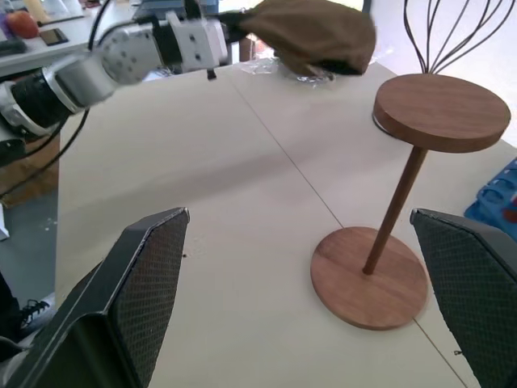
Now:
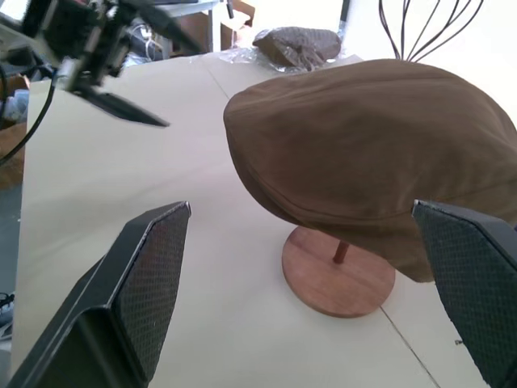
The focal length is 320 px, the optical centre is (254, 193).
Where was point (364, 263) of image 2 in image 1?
[395, 275]
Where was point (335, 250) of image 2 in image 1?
[365, 260]
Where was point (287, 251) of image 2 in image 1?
[316, 263]
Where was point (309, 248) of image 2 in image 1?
[338, 259]
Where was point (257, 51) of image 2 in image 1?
[278, 61]
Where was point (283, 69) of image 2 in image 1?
[305, 79]
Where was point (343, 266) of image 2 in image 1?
[374, 277]
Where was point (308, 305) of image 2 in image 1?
[340, 318]
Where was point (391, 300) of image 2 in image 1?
[424, 312]
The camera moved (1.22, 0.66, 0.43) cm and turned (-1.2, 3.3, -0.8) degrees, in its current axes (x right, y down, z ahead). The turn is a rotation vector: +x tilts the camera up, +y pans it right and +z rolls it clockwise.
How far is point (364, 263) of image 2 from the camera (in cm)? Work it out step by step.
Same point in image 1: (395, 275)
Lens distortion: small
Without the rotation = (395, 275) rotated by (1.2, -3.3, 0.8) degrees = (372, 268)
Disparity in x = 372 - 364 = 8 px, too small to triangulate
Depth by eye ≈ 39.2 cm
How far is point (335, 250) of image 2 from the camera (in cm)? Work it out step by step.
Same point in image 1: (365, 260)
Lens distortion: small
Without the rotation = (365, 260) rotated by (1.2, -3.3, 0.8) degrees = (343, 253)
Disparity in x = 343 - 335 = 8 px, too small to triangulate
Depth by eye ≈ 40.3 cm
